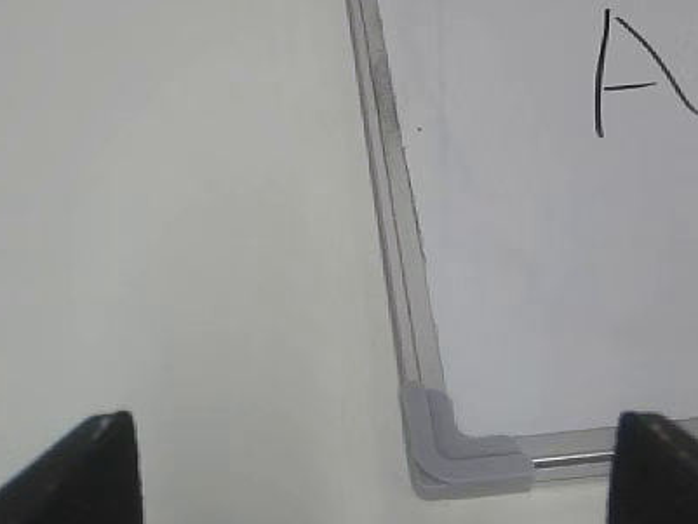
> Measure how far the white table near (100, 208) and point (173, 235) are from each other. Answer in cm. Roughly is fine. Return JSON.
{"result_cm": 5}
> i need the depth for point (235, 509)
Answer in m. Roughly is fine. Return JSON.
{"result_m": 0.36}
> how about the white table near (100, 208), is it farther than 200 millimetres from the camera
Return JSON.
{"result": true}
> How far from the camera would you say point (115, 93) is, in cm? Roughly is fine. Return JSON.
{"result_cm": 52}
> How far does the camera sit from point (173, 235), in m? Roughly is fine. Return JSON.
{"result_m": 0.45}
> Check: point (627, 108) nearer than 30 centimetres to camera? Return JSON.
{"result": false}
